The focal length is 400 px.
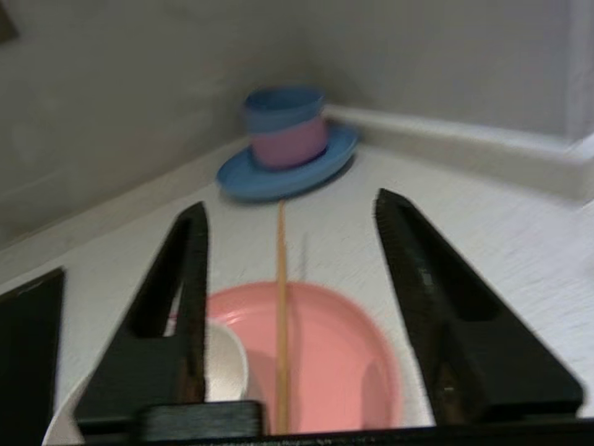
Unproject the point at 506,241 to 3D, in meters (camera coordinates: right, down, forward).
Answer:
(0.155, 0.014, 0.315)

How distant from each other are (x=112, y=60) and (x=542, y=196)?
1.649 ft

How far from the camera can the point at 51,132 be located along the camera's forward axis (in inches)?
19.42

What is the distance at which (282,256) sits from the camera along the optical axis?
13.39 inches

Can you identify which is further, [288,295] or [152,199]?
[152,199]

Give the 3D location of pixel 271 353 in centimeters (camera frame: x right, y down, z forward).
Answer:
(-1.8, 8.8, 27.1)

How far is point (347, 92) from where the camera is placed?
559mm

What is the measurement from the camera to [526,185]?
0.361 metres

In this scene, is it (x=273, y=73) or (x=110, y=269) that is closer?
(x=110, y=269)

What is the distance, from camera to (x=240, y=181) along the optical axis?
533 millimetres

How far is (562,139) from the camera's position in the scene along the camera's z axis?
33.0cm

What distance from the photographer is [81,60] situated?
0.486 metres

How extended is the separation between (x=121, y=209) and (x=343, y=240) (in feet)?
1.137

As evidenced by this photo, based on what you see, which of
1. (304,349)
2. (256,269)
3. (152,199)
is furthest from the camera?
(152,199)

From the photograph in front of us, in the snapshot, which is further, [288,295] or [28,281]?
[28,281]

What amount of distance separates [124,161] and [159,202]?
0.075 meters

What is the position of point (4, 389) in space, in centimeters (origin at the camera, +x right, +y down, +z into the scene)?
(-24.5, 13.9, 31.4)

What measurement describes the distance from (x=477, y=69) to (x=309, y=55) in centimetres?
29.6

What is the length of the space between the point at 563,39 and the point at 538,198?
121 millimetres

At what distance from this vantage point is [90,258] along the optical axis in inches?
19.60

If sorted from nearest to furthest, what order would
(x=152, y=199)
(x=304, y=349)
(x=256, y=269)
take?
(x=304, y=349)
(x=256, y=269)
(x=152, y=199)

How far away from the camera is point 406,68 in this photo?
1.447 ft

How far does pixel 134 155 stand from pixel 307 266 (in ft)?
1.112
